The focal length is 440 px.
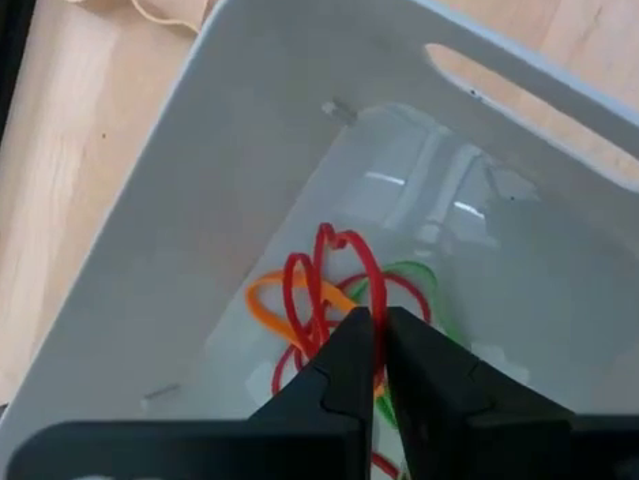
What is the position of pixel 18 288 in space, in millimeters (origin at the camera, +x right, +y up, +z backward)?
(-165, -27, -245)

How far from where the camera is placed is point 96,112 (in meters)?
0.222

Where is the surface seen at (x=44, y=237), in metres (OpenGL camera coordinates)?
(-0.146, 0.001, -0.237)

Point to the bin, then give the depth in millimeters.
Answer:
[301,143], 157 millimeters

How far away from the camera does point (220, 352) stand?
194 mm

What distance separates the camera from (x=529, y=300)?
0.480 feet

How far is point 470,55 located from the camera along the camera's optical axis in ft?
0.279

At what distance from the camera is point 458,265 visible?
0.155m

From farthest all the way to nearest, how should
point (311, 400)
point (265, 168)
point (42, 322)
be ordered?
1. point (42, 322)
2. point (265, 168)
3. point (311, 400)

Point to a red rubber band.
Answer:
[329, 272]

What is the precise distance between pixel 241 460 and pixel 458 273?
0.133 meters

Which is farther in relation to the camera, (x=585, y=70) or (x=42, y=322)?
(x=42, y=322)

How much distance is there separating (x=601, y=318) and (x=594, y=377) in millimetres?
19

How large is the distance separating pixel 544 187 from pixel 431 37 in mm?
77

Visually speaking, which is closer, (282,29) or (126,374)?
(282,29)

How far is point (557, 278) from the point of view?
0.468ft

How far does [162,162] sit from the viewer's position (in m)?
0.115

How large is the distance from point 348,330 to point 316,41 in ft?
0.258

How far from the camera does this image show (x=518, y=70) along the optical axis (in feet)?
0.257
